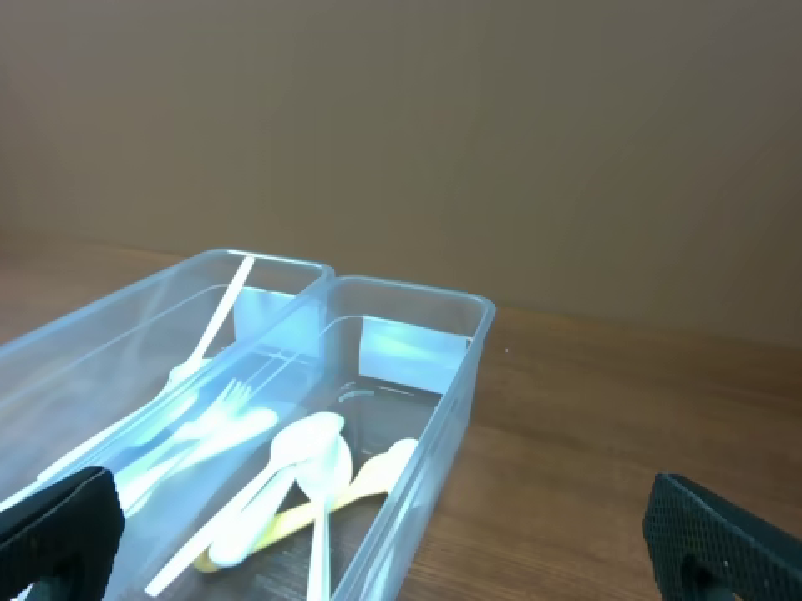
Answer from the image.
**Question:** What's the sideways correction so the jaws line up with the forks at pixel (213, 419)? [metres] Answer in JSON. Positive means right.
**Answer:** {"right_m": -0.130}

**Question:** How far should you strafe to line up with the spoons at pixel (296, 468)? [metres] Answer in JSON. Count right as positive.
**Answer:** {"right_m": -0.057}

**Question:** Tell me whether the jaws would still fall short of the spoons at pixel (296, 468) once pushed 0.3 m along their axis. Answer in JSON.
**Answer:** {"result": false}

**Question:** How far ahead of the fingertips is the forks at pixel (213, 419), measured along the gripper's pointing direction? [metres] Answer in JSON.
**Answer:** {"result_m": 0.262}

